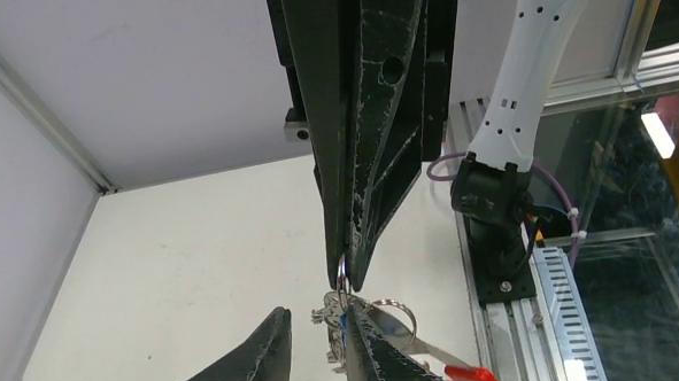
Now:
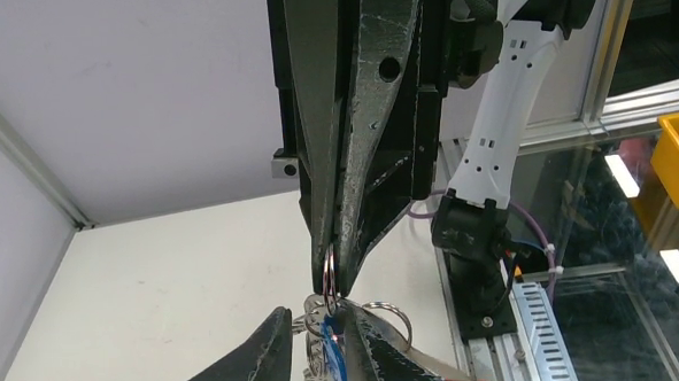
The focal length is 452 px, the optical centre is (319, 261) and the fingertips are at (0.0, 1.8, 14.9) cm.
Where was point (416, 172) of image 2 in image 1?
[425, 141]
